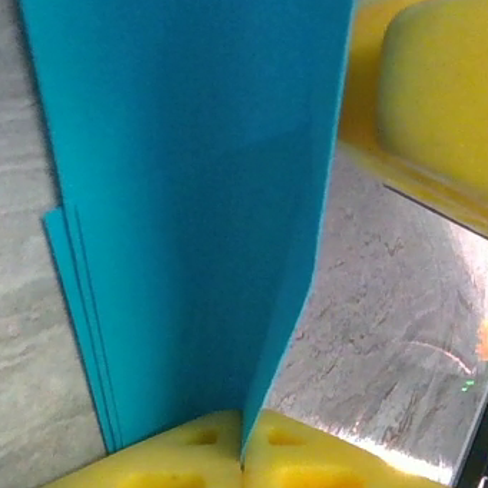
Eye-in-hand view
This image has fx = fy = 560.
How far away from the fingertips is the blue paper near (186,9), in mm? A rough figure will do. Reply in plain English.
Distance from the fingertips to the blue paper near (186,9): 67 mm.

